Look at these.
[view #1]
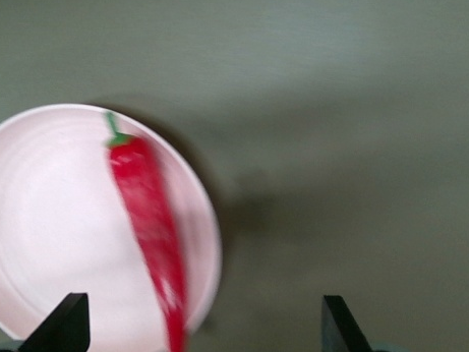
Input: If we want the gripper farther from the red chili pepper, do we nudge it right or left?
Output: right
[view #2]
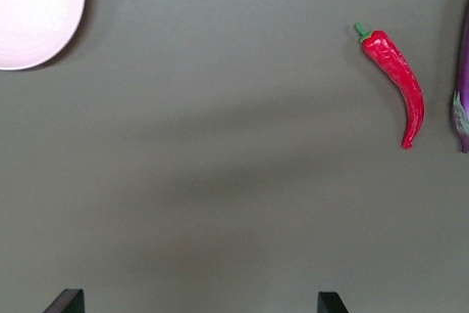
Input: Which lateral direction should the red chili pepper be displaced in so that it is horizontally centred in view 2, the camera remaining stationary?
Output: left
